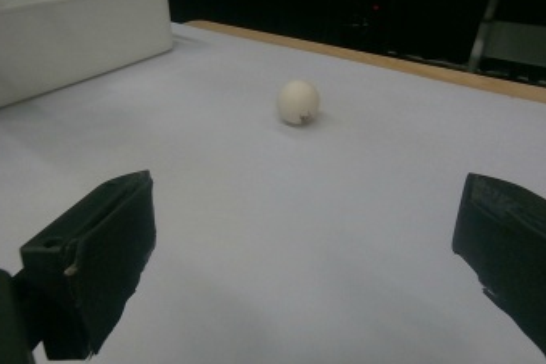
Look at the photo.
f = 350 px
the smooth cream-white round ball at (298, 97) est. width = 4 cm
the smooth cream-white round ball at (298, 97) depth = 31 cm
